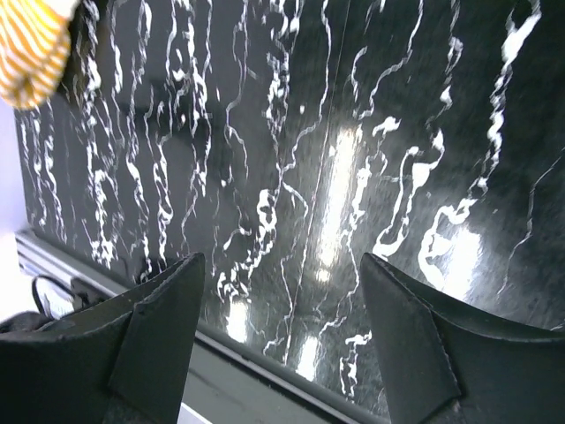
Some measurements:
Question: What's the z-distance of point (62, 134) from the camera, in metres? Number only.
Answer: 0.537

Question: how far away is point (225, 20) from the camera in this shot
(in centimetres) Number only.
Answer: 34.3

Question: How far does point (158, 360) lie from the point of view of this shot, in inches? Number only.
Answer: 3.7

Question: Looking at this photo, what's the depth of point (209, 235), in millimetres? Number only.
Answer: 420

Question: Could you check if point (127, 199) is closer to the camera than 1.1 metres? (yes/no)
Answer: Yes.

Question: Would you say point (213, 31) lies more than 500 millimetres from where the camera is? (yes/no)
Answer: No.

